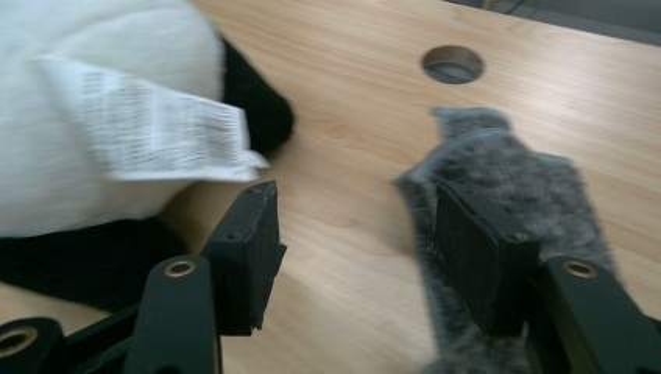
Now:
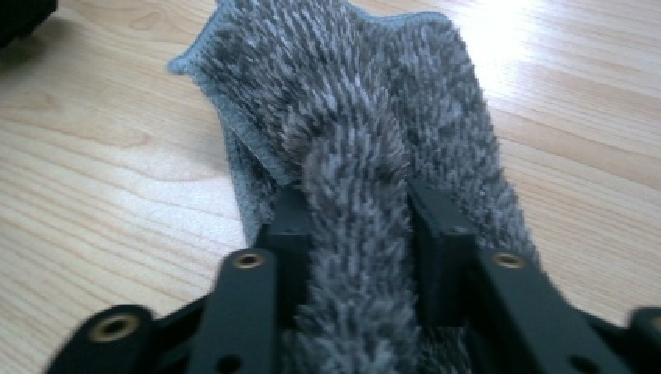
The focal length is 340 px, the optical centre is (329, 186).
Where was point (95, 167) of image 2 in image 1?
[324, 240]
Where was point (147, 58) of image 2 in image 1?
[345, 160]
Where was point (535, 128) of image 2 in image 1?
[641, 239]
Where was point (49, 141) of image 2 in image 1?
[291, 217]
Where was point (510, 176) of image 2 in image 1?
[622, 276]
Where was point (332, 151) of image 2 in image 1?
hidden
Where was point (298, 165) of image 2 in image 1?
hidden
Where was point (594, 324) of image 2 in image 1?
on the gripper
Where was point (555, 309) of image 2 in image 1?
on the gripper
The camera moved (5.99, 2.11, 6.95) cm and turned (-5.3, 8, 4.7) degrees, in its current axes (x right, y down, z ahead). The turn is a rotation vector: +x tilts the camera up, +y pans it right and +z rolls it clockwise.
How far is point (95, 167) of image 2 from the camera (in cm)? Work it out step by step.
In image 1: (324, 240)
Lens distortion: small
Corrected for the turn = (324, 240) rotated by (5.3, -8, -4.7) degrees = (280, 211)
Shift in x = 280 - 95 = 185 px
Pixels from centre = 280 - 329 = -49 px
Depth = (focal length · move right - pixels from centre · move ahead) / shift = (340 · 5.99 - (-49) · 6.95) / 185 = (2036.6 - (-340.55)) / 185 = 2377.15 / 185 = 12.8 cm
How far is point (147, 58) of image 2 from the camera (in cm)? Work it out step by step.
In image 1: (345, 160)
Lens distortion: small
Corrected for the turn = (345, 160) rotated by (5.3, -8, -4.7) degrees = (294, 129)
Shift in x = 294 - 147 = 147 px
Pixels from centre = 294 - 329 = -35 px
Depth = (focal length · move right - pixels from centre · move ahead) / shift = (340 · 5.99 - (-35) · 6.95) / 147 = (2036.6 - (-243.25)) / 147 = 2279.85 / 147 = 15.5 cm
